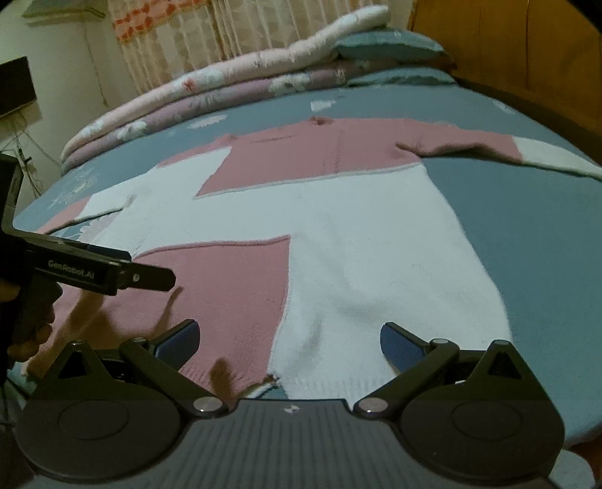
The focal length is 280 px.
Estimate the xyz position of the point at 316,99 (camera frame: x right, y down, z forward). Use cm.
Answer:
(7.0, -47.0, 73.1)

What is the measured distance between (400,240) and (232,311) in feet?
0.432

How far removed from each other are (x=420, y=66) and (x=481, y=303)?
1.052 m

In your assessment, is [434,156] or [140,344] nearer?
[140,344]

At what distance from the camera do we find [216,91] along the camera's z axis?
948 millimetres

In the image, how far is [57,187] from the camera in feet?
2.754

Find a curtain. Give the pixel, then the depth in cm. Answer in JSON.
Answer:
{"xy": [181, 41], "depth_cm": 178.7}

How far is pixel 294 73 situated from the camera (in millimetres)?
893

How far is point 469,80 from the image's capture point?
642mm

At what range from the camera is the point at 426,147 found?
30.9 cm

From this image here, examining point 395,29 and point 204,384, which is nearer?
point 204,384

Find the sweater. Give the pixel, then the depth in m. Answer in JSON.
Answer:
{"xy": [339, 233], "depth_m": 0.222}

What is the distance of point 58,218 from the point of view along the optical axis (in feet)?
1.565

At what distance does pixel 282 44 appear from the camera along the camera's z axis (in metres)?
1.815

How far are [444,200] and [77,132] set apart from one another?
2591 mm

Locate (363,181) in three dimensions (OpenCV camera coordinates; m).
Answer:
(0.073, -0.080, 0.275)

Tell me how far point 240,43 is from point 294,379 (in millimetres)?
2550

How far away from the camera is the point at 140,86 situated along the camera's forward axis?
2.080m

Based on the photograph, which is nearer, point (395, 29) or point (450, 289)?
point (450, 289)
